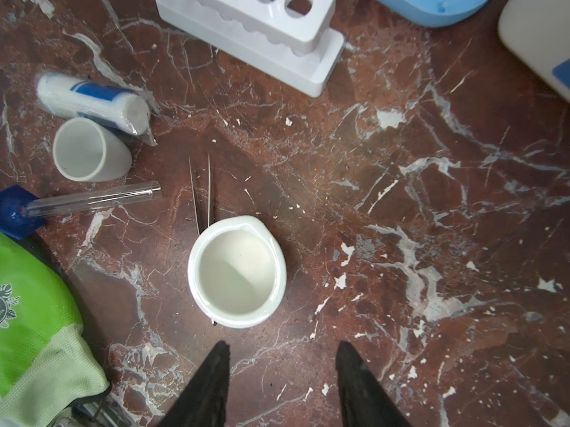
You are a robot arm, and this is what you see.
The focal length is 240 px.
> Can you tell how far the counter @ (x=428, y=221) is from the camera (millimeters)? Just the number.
184
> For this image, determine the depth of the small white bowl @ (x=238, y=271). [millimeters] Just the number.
187
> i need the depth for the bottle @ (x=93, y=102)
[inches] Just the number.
7.2
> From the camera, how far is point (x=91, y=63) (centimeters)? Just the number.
22.0
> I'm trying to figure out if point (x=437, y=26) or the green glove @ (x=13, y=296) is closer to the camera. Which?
point (x=437, y=26)
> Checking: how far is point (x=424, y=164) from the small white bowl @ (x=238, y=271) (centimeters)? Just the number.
16.2
